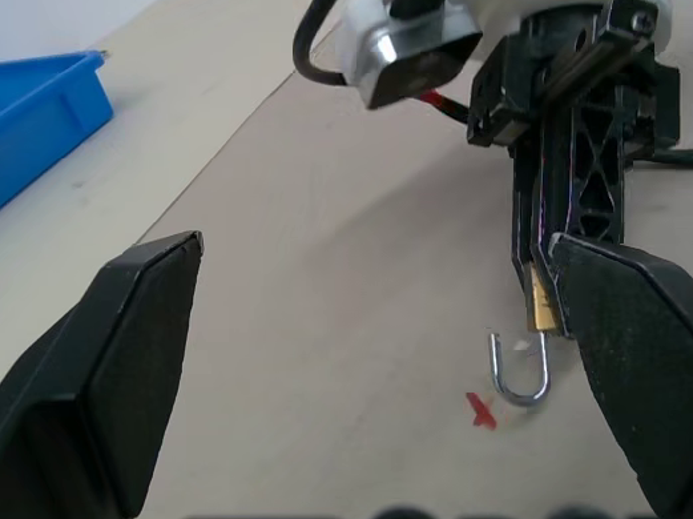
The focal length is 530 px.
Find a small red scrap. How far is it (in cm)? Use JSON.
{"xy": [482, 411], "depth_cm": 17.2}
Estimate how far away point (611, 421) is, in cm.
8.4
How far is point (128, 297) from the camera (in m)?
0.071
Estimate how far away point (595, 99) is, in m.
0.166
